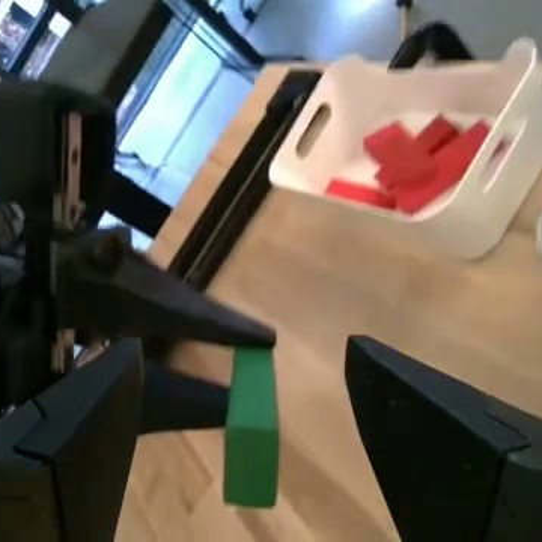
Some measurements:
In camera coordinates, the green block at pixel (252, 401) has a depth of 14.0 cm.
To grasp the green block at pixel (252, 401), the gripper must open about 1.3 cm.
